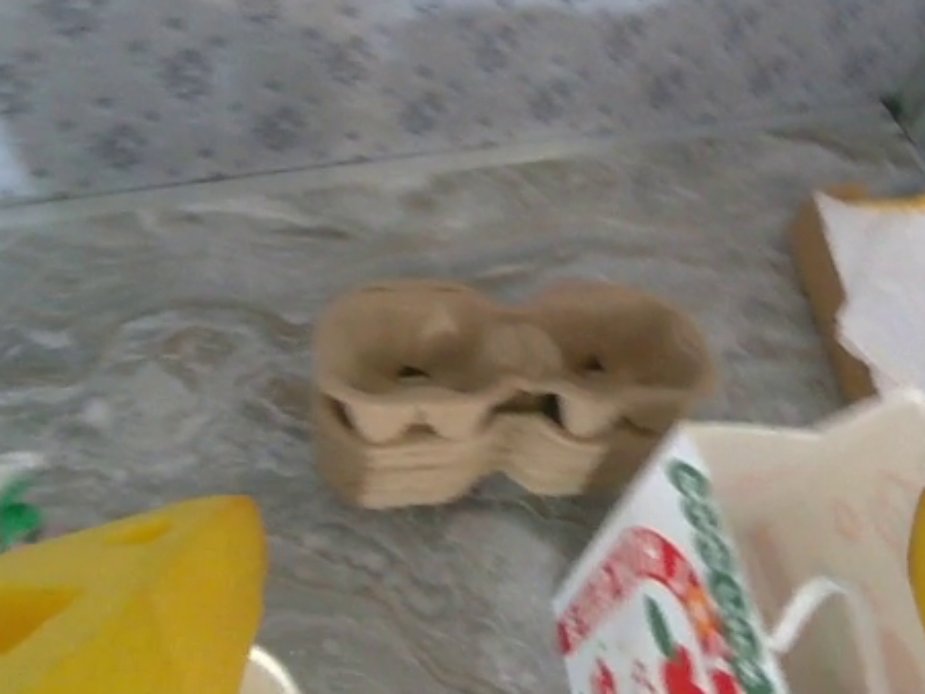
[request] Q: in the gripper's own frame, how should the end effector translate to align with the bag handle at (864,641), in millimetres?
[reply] right 136 and down 268
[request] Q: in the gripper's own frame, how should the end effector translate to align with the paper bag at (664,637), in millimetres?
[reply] right 35 and down 216
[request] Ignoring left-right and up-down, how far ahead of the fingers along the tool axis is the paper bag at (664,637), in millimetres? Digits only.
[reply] 154
